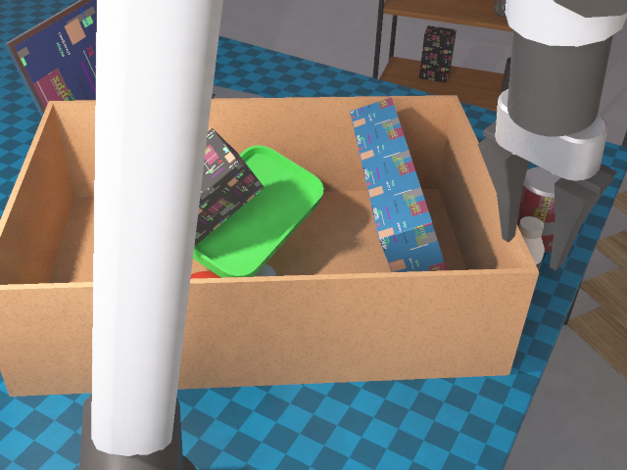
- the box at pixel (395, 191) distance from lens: 0.909 m.
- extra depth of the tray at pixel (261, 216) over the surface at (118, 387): 0.420 m.
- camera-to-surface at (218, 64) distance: 1.556 m.
